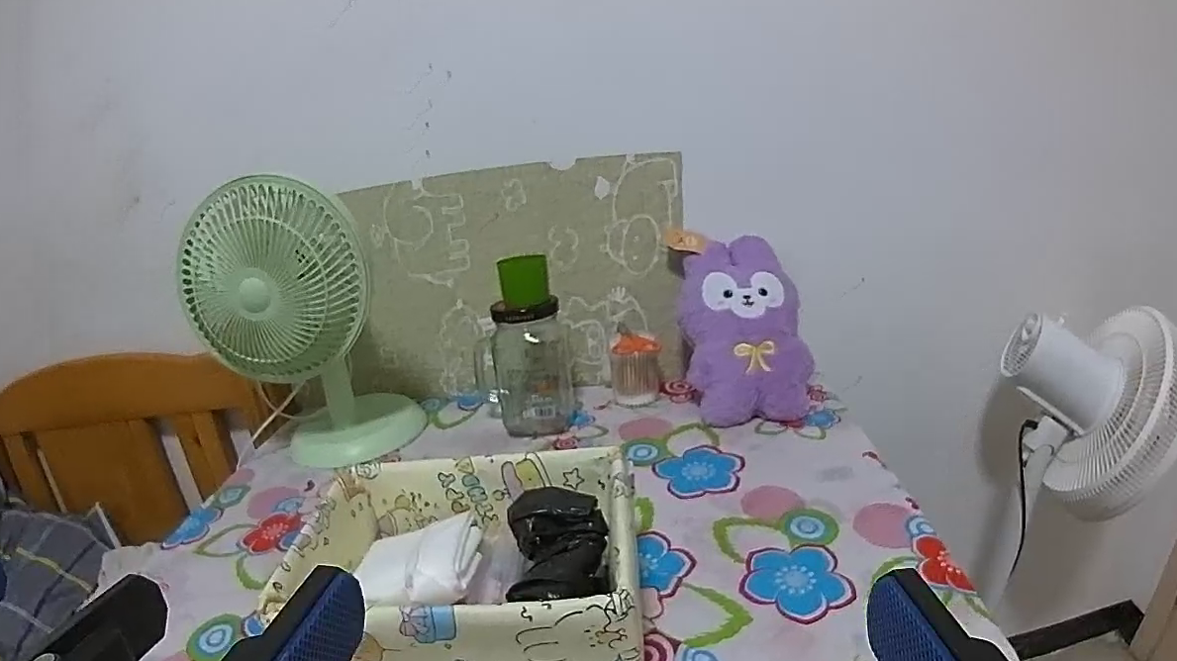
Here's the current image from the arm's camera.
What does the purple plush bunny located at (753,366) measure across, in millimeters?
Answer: 119mm
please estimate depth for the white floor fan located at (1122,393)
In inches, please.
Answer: 21.4in
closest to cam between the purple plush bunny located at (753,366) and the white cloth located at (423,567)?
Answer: The white cloth
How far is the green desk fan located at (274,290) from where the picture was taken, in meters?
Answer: 0.500m
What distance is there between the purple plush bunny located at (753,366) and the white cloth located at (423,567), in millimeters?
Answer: 404mm
